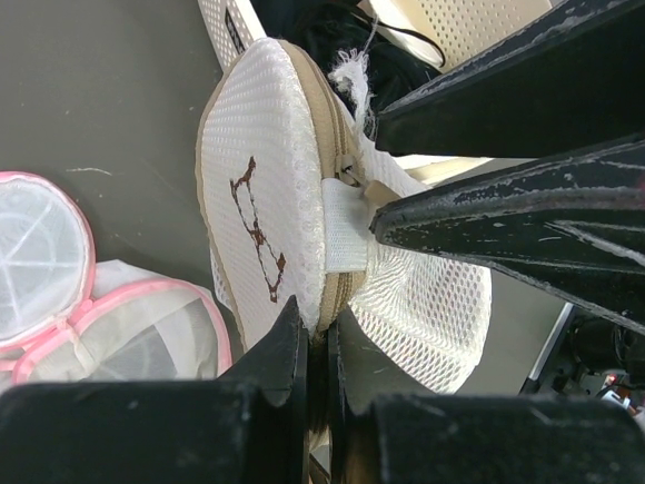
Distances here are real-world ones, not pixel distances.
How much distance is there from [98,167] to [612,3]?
1.449 feet

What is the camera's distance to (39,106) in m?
0.423

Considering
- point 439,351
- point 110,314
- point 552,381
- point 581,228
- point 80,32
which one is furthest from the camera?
point 552,381

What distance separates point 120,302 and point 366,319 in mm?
299

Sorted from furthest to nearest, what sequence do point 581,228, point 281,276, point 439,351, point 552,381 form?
point 552,381, point 439,351, point 281,276, point 581,228

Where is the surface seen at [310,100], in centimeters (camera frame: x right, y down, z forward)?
(-0.3, -3.9, 12.2)

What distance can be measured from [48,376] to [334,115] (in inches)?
14.05

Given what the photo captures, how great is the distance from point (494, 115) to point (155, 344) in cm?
36.6

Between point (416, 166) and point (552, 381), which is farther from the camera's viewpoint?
point (552, 381)

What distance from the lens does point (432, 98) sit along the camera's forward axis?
9.9cm

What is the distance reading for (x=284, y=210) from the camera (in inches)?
4.71

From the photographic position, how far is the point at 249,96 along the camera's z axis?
14.3 cm

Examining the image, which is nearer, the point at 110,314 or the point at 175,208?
the point at 110,314

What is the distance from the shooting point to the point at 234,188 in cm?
15.3

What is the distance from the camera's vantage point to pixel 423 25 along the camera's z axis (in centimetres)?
52.9

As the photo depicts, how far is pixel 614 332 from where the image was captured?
17.28 inches

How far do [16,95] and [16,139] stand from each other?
0.047 metres

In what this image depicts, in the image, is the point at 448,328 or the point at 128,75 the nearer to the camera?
the point at 448,328

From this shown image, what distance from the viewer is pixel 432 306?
0.185m

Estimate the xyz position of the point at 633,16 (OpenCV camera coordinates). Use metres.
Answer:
(0.055, -0.040, 0.077)

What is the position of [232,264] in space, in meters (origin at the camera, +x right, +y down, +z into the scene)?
(-0.034, 0.009, 0.166)

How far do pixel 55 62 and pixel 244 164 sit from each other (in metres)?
0.412

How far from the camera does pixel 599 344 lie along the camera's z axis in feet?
1.515
